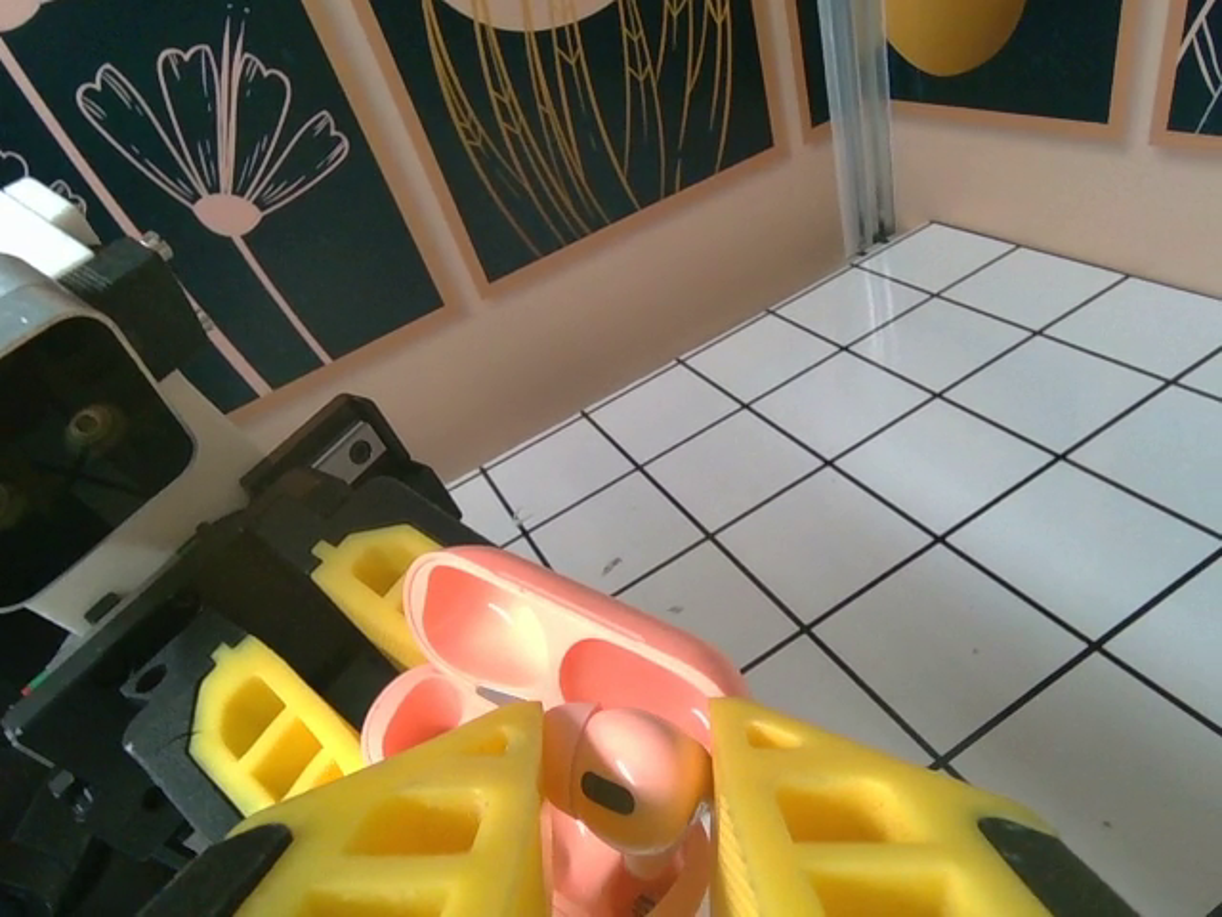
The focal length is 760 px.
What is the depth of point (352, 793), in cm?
6.9
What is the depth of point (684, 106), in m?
0.661
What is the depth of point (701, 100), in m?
0.667
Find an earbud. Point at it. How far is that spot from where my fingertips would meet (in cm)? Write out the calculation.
Where the fingertips would meet: at (627, 744), depth ≈ 9.3 cm
Earbud: at (625, 772), depth ≈ 8.1 cm
Forward = object depth - fingertip depth = 8.1 - 9.3 = -1.2 cm
Right of the fingertips ≈ 0.0 cm
Down from the fingertips ≈ -0.2 cm
Distance = sqrt(forward^2 + right^2 + down^2) = sqrt((-1.2)^2 + 0.0^2 + (-0.2)^2) = 1.2 cm
